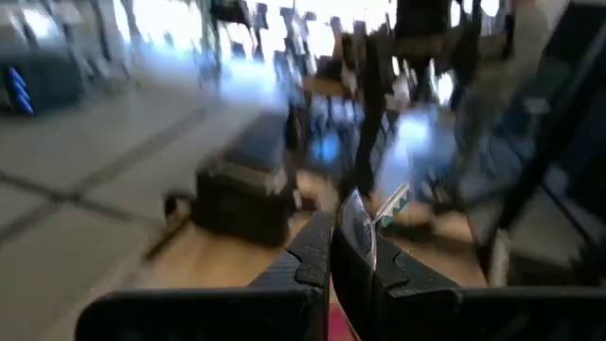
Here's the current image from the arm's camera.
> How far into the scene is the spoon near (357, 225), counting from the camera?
Roughly 0.09 m.
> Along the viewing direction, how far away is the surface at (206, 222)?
Roughly 0.73 m.
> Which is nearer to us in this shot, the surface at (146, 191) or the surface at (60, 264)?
The surface at (60, 264).
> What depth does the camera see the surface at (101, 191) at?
Roughly 2.15 m.
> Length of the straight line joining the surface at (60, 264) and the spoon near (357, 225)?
Roughly 2.06 m.
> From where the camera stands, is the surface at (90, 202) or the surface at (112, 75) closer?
The surface at (90, 202).
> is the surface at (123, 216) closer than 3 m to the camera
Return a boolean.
True
